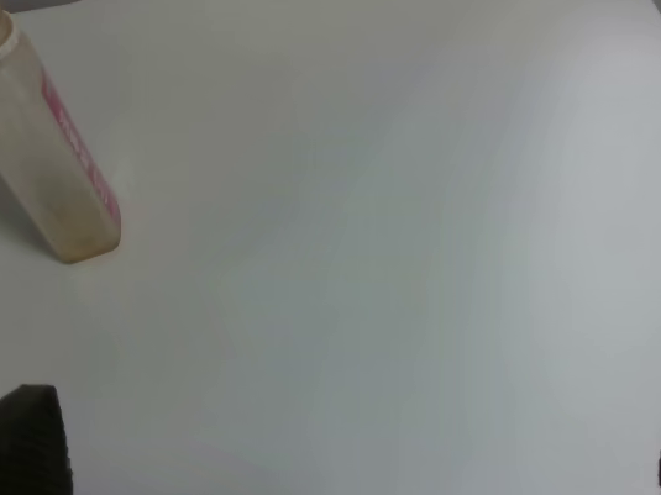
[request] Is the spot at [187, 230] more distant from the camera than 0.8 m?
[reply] no
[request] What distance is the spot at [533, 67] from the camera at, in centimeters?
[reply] It's roughly 51.8 cm from the lens.
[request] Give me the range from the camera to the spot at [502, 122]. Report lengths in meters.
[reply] That's 0.486 m.
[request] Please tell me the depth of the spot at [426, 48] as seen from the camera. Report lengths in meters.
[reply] It's roughly 0.540 m from the lens.
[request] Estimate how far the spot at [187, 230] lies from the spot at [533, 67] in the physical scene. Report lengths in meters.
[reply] I'd say 0.260 m.
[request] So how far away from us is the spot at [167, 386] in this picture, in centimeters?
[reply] I'd say 38.4 cm.
